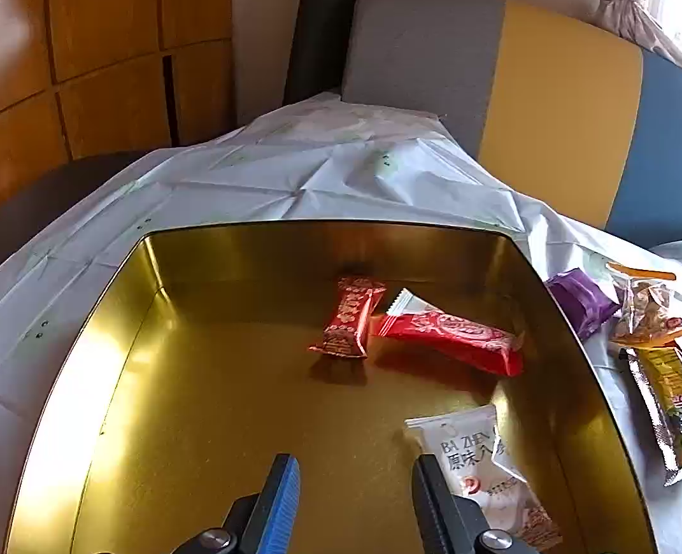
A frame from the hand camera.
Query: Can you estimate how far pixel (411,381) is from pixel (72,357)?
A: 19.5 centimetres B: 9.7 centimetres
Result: A
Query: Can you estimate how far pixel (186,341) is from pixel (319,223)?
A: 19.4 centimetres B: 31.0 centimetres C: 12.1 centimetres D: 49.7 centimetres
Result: C
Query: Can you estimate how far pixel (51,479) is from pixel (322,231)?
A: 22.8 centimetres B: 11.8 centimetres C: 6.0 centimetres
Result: A
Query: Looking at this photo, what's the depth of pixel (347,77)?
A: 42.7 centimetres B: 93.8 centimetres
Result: B
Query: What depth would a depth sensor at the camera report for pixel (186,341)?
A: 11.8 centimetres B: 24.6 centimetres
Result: B
